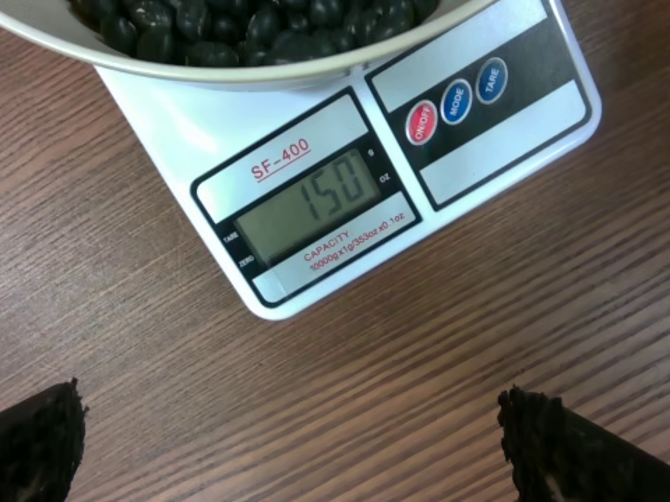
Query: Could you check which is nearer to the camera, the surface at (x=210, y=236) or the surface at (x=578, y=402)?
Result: The surface at (x=210, y=236).
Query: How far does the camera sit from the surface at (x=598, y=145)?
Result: Around 19.0 cm.
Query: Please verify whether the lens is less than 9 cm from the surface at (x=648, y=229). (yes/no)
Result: No.
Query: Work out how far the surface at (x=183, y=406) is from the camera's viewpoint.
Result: Around 18.9 cm.
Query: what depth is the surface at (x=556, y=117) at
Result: Around 17.0 cm.
